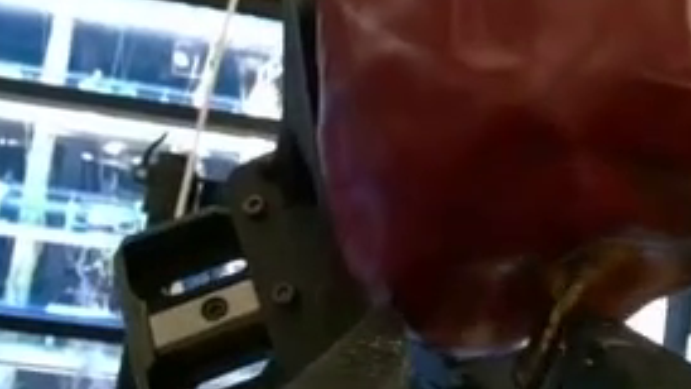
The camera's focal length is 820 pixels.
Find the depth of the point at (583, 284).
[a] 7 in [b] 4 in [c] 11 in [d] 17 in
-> b
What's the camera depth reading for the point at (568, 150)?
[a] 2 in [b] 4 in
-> b
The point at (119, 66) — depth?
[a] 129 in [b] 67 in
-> a
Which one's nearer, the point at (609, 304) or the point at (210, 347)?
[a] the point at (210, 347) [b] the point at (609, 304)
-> b
